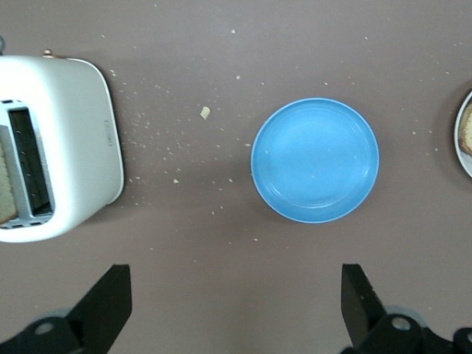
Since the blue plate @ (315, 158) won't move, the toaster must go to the right in the image to meet it.
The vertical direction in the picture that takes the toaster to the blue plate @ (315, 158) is down.
